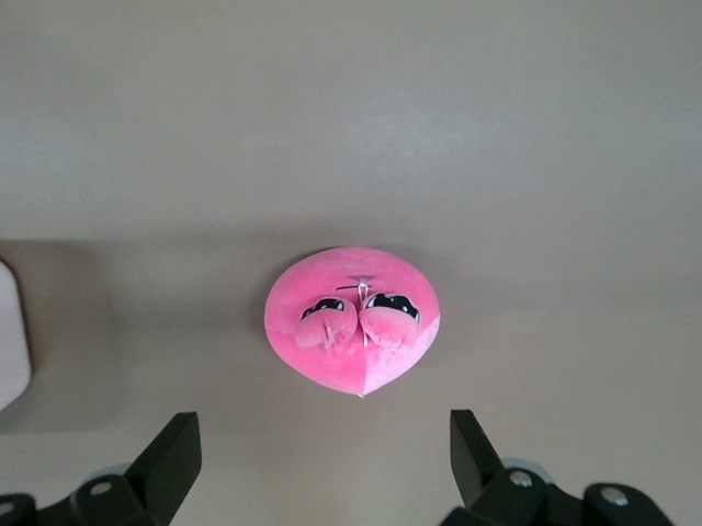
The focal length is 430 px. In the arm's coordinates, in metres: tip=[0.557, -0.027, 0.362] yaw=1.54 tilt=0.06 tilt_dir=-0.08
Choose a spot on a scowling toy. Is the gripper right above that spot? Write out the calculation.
Scowling toy: at (353, 320)
Where the gripper would land: (340, 279)
Gap right in the picture: about 0.012 m
Gap up in the picture: about -0.024 m
Picture right, in the arm's axes = (cos(yaw), sin(yaw)) = (cos(1.54), sin(1.54)) = (0.031, 1.000)
Picture up, in the arm's axes = (-sin(yaw), cos(yaw)) = (-1.000, 0.031)
Move = gap right * picture right + gap up * picture up = 0.012 * (0.031, 1.000) + (-0.024) * (-1.000, 0.031) = (0.024, 0.011) m
Target = tip + move = (0.557, -0.027) + (0.024, 0.011) = (0.581, -0.016) m
Distance to move = sqrt(0.024^2 + 0.011^2) = 0.026 m
Lined up (within 0.02 m)? 0.026 >= 0.02, so no
